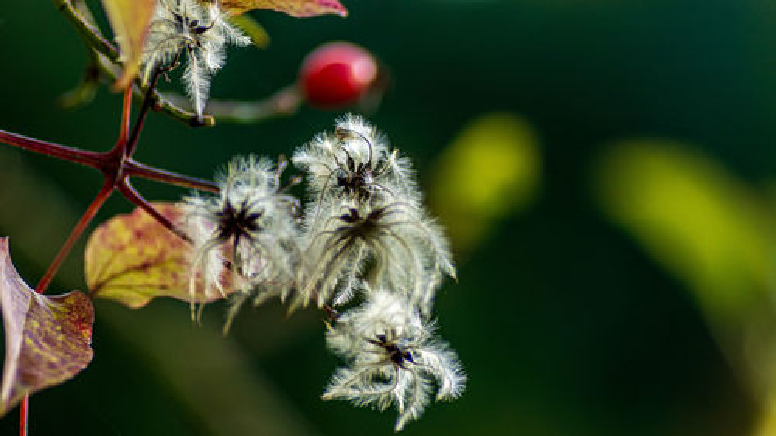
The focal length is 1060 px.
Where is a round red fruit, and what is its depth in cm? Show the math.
Location: (337, 75)
Edge pixels: (301, 87), (376, 61)
Span in the image = sqrt((376 - 301)^2 + (87 - 61)^2) = 79 px
True span ≈ 2.0 cm
Depth = focal length * true span / span in the image = 1060 * 2.0 / 79 = 26.8 cm
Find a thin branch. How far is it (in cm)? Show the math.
Location: (250, 107)
Edge pixels: (173, 103), (300, 104)
Span in the image = sqrt((300 - 173)^2 + (104 - 103)^2) = 127 px
True span ≈ 3.1 cm
Depth = focal length * true span / span in the image = 1060 * 3.1 / 127 = 25.9 cm
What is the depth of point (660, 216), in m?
0.320
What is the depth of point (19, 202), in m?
0.317
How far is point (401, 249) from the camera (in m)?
0.152
